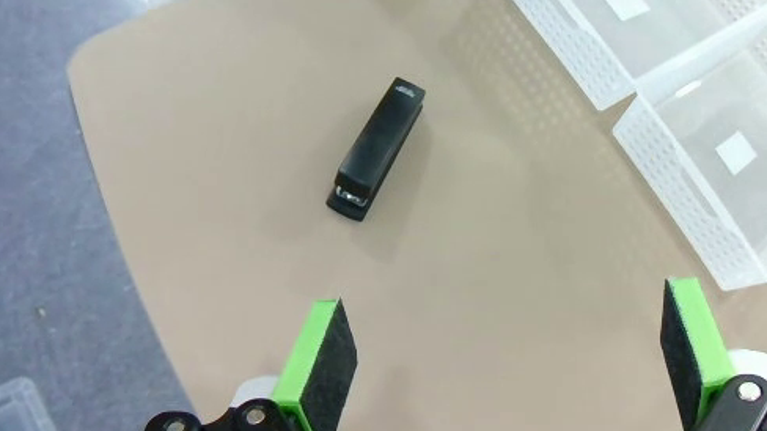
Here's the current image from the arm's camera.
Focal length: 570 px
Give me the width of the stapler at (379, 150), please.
3.2 cm, roughly.
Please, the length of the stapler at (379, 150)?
Around 11.9 cm, longest side.
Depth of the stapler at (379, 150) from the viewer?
About 42.0 cm.
